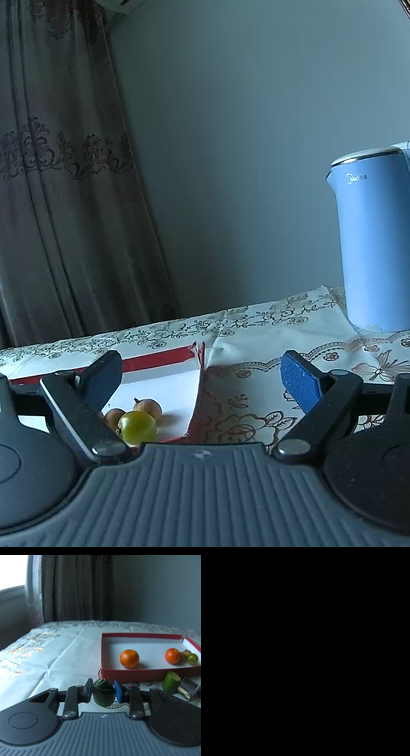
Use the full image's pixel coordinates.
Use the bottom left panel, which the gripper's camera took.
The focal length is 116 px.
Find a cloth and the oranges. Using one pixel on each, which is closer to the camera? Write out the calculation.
Cloth: pixel (45, 663), depth ~ 26.9 cm
Oranges: pixel (129, 658), depth ~ 23.8 cm
Compare the depths: 23.8 < 26.9
Closer: oranges
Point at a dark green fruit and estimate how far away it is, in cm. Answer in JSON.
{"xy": [104, 693], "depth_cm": 12.2}
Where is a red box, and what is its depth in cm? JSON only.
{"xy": [153, 674], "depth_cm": 20.3}
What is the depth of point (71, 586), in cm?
69.9
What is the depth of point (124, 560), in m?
0.92
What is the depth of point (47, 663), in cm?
26.8
